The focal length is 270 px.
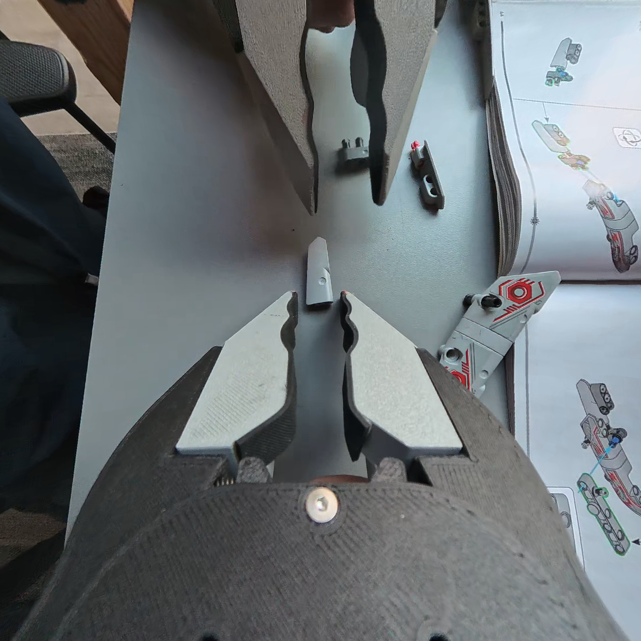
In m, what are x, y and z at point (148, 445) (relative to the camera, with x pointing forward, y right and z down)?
(0.063, -0.041, 0.029)

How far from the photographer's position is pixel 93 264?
0.780 feet

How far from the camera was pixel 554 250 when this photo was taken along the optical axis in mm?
137

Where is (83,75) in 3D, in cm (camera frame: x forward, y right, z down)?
(106.3, -93.5, -96.7)

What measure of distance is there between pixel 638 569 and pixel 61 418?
38.6 centimetres

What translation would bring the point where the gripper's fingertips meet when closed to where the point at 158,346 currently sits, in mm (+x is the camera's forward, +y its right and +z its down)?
(2, -93, 29)

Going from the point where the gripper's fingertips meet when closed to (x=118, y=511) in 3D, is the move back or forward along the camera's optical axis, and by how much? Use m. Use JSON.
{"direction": "back", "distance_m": 0.101}

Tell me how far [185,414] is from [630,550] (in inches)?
8.39

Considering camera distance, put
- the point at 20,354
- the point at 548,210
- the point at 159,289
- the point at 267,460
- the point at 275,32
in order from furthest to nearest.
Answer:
1. the point at 20,354
2. the point at 159,289
3. the point at 548,210
4. the point at 275,32
5. the point at 267,460

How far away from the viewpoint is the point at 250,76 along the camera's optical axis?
0.334 feet

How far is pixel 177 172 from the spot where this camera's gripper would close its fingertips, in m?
0.122

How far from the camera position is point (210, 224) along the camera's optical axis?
6.48 inches

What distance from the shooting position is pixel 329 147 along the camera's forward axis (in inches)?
6.69

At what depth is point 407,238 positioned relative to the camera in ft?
0.523

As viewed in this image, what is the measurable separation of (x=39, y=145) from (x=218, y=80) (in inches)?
5.97

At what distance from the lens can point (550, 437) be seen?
0.453 ft

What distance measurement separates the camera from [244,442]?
2.54 inches

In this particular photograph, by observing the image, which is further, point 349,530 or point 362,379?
point 362,379

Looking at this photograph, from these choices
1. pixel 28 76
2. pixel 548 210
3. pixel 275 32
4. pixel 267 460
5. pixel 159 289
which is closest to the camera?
pixel 267 460

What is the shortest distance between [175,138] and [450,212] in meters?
0.180

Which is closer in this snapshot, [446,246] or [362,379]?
[362,379]

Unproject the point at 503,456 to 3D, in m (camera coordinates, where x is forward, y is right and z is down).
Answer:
(0.062, 0.042, 0.031)

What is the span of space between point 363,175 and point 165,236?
127 millimetres

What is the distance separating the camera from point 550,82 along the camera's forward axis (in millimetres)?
163

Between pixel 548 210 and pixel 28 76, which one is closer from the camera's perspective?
pixel 548 210

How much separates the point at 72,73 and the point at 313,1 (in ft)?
1.149

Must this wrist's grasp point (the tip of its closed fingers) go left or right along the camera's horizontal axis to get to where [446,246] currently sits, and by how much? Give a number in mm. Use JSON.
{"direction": "right", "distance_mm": 74}
